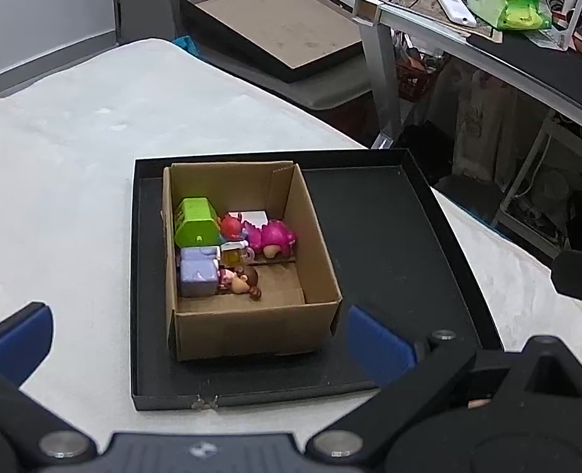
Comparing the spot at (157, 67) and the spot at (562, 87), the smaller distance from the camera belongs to the spot at (562, 87).
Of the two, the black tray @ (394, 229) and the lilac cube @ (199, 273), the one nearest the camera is the lilac cube.
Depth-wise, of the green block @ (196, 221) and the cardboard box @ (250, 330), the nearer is the cardboard box.
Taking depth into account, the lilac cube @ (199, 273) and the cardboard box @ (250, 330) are 9.3 cm apart.
